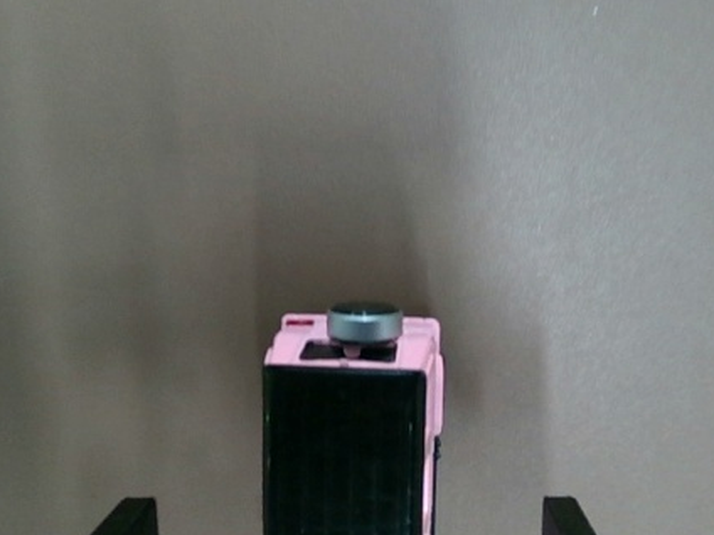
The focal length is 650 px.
Q1. So how far away from us is the spot at pixel (384, 281) in this picture? [mm] Answer in a sentence.
A1. The camera is 216 mm from the spot at pixel (384, 281).

Q2. Work out how far the pink jeep toy near (352, 475) is from the camera's viewpoint. [mm] Tell me briefly.
A2. Estimated at 168 mm.

Q3. Is it more than 390 mm from the camera to the spot at pixel (485, 206)?
A3. No

Q4. What distance is there between the spot at pixel (384, 281) and the pink jeep toy near (352, 475)? [mm] Tell me briefly.
A4. Approximately 69 mm.

Q5. Depth to the spot at pixel (458, 527), please. [mm] Tell me briefly.
A5. 224 mm or so.

Q6. How far is the spot at pixel (78, 212) from where the picture was taken? [mm] Tell me briefly.
A6. 225 mm, roughly.

Q7. Tell me the distance from the viewpoint to the spot at pixel (416, 226). [mm] Answer in a sentence.
A7. The spot at pixel (416, 226) sits about 213 mm away.

